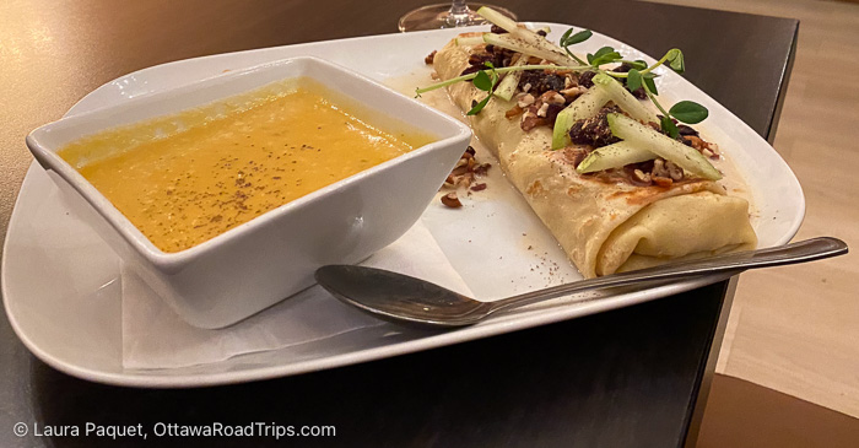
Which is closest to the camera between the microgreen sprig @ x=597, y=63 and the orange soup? orange soup
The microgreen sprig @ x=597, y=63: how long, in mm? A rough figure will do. 137
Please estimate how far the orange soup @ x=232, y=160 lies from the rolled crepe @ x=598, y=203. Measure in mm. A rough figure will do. 148
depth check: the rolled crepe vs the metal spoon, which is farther rolled crepe
